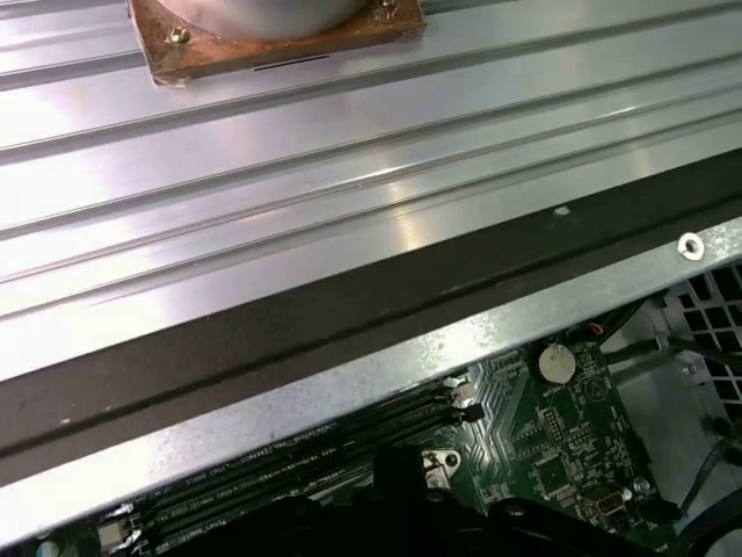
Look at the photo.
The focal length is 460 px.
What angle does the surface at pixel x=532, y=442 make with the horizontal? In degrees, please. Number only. 1
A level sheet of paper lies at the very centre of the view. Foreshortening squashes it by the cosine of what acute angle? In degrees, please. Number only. 17
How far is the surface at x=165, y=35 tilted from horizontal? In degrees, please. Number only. 2
